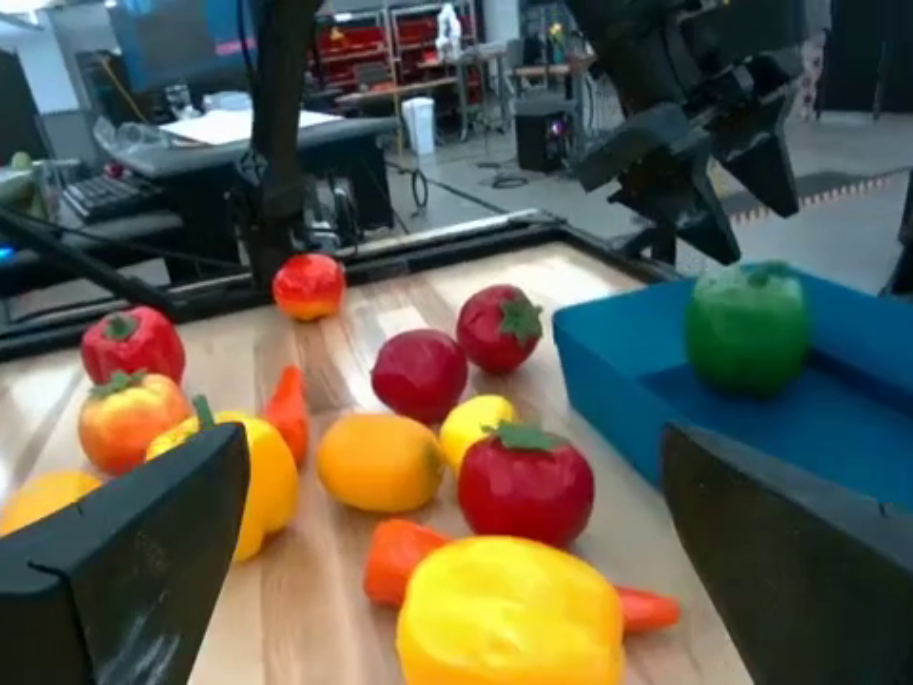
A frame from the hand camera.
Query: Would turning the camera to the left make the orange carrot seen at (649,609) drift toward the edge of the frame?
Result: Yes
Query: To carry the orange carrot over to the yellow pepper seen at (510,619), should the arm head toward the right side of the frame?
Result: No
